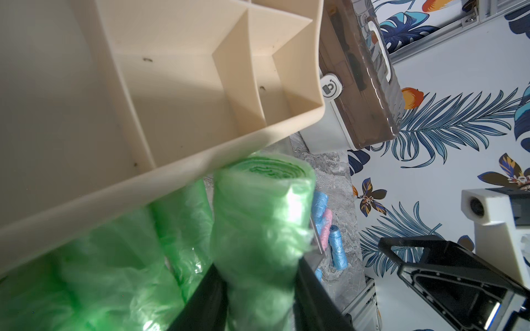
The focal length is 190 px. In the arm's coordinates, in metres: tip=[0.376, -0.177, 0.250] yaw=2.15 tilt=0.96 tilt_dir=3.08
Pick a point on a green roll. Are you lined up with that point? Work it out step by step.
Green roll: pixel (186, 240)
Going straight down, the gripper lands at: (253, 258)
Error right in the image: about -0.023 m
Error up in the image: about 0.007 m
Image right, in the arm's axes = (cos(yaw), sin(yaw)) = (cos(2.15), sin(2.15)) = (-0.547, 0.837)
Image up, in the arm's axes = (-sin(yaw), cos(yaw)) = (-0.837, -0.547)
Move = error right * image right + error up * image up = -0.023 * (-0.547, 0.837) + 0.007 * (-0.837, -0.547) = (0.007, -0.023) m
Target = tip + move = (0.376, -0.177) + (0.007, -0.023) = (0.383, -0.200) m
Length of the move = sqrt(0.007^2 + (-0.023)^2) = 0.024 m
Lined up (within 0.02 m)? 0.024 >= 0.02, so no
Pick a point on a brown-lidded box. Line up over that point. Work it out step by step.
Brown-lidded box: pixel (352, 54)
Going straight down, the gripper lands at: (253, 258)
Error right in the image: about 0.261 m
Error up in the image: about 0.292 m
Image right, in the arm's axes = (cos(yaw), sin(yaw)) = (cos(2.15), sin(2.15)) = (-0.547, 0.837)
Image up, in the arm's axes = (-sin(yaw), cos(yaw)) = (-0.837, -0.547)
Move = error right * image right + error up * image up = 0.261 * (-0.547, 0.837) + 0.292 * (-0.837, -0.547) = (-0.387, 0.059) m
Target = tip + move = (0.376, -0.177) + (-0.387, 0.059) = (-0.011, -0.118) m
Length of the move = sqrt((-0.387)^2 + 0.059^2) = 0.391 m
Lined up already (within 0.02 m)? 0.391 >= 0.02, so no
